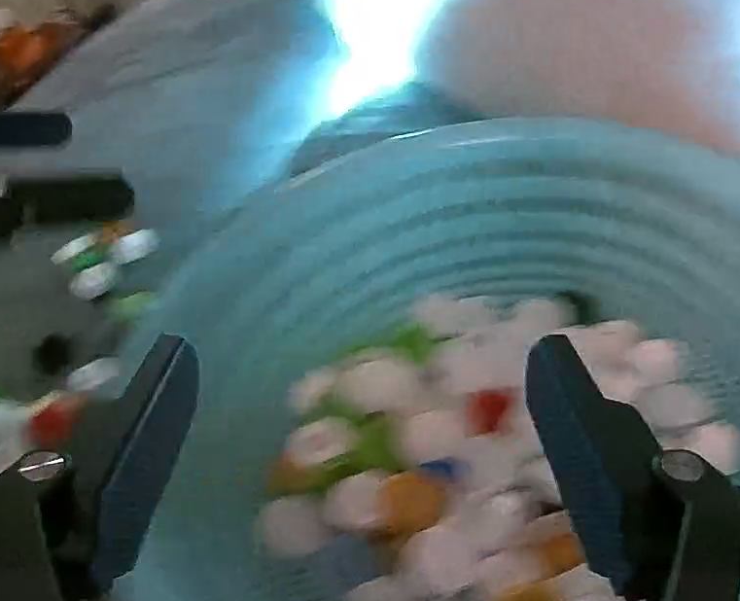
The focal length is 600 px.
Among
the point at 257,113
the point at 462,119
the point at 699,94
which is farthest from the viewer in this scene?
the point at 257,113

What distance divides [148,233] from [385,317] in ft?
0.891

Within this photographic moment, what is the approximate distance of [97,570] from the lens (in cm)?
7.1

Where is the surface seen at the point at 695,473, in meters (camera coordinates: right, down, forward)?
(0.047, 0.027, 0.076)

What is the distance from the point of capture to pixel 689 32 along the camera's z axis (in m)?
0.418

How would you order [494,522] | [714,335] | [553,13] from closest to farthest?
1. [494,522]
2. [714,335]
3. [553,13]

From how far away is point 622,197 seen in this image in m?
0.340

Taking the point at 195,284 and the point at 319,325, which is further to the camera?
the point at 319,325

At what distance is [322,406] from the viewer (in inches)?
13.66

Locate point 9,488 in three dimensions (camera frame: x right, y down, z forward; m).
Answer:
(-0.051, 0.030, 0.072)

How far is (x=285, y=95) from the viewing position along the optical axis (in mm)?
697

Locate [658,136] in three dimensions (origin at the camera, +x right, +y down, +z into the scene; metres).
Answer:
(0.175, -0.092, 0.320)

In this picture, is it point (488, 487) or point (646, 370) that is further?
point (646, 370)

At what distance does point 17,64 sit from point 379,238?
1.677 metres

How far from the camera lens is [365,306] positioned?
15.40 inches

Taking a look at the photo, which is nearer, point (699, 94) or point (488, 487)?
point (488, 487)

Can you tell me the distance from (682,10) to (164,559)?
573 millimetres

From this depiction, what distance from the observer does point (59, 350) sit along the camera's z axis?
0.442 meters

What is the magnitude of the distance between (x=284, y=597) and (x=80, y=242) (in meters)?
0.436

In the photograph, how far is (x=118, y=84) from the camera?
880 mm

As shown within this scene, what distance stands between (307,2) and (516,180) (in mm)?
757

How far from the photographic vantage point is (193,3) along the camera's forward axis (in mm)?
1129

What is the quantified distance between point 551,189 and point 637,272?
3.02 inches
